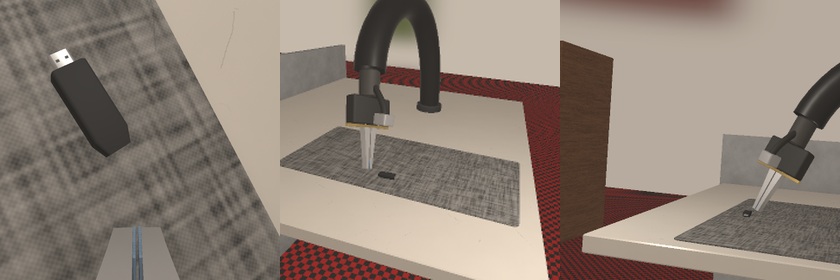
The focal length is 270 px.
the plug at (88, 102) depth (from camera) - 9.4cm.
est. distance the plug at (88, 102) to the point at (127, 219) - 4.4cm.
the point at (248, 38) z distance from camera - 13.9cm.
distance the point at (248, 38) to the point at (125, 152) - 9.0cm.
